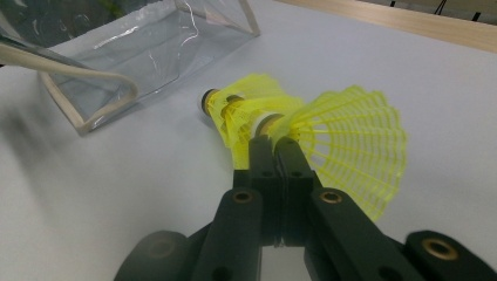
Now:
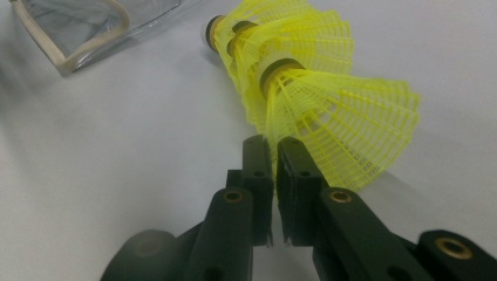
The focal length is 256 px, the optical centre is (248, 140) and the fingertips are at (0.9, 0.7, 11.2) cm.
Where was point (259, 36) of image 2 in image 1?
[248, 106]
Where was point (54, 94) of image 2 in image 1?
[72, 150]
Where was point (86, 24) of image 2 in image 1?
[101, 90]
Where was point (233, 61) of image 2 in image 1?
[224, 121]
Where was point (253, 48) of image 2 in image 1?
[244, 114]
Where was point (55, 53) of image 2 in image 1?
[75, 117]
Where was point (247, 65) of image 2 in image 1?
[237, 125]
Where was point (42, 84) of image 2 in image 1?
[63, 143]
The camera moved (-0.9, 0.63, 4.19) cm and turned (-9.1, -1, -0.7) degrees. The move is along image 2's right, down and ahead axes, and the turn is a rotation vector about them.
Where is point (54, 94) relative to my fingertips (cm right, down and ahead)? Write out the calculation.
Same point in image 1: (72, 150)
Lens distortion: small
Corrected for the turn = (72, 150) rotated by (9.1, 1, 0.7) degrees = (77, 107)
Parallax in x = 77 - 54 = 23 px
Pixels from centre = 77 - 248 = -171 px
Depth = (focal length × move right - pixels from centre × move ahead) / parallax = (256 × (-0.9) - (-171) × 4.19) / 23 = (-230.4 - (-716.49)) / 23 = 486.09 / 23 = 21.1 cm
Right of the camera ≈ -16.2 cm
Down from the camera ≈ -3.8 cm
From the fingertips = (right, down, depth) - fingertips = (-16.2, -3.8, 21.1) - (0.9, 0.7, 11.2) = (-17.1, -4.5, 9.9) cm
Between the fingers? no
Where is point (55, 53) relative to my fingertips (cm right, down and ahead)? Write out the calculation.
Same point in image 1: (75, 117)
Lens distortion: small
Corrected for the turn = (75, 117) rotated by (9.1, 1, 0.7) degrees = (77, 73)
Parallax in x = 77 - 55 = 22 px
Pixels from centre = 77 - 248 = -171 px
Depth = (focal length × move right - pixels from centre × move ahead) / parallax = (256 × (-0.9) - (-171) × 4.19) / 22 = (-230.4 - (-716.49)) / 22 = 486.09 / 22 = 22.1 cm
Right of the camera ≈ -16.8 cm
Down from the camera ≈ -7.6 cm
From the fingertips = (right, down, depth) - fingertips = (-16.8, -7.6, 22.1) - (0.9, 0.7, 11.2) = (-17.7, -8.3, 10.9) cm
Between the fingers? no
